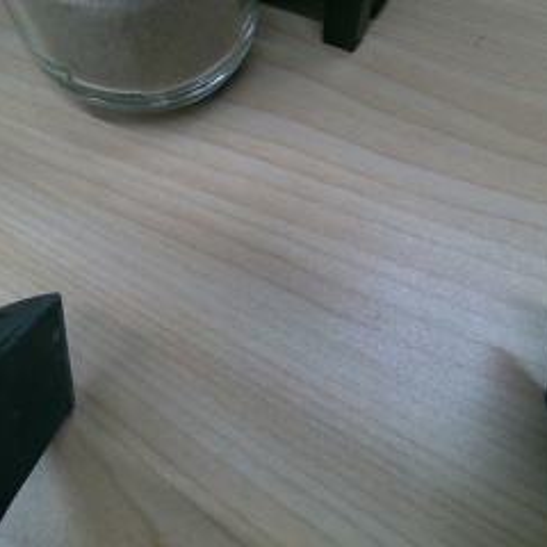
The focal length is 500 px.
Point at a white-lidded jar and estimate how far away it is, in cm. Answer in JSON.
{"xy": [140, 53], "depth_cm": 10.6}
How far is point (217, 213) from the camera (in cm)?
11.6
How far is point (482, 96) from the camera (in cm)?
13.2
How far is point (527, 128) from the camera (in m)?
0.13
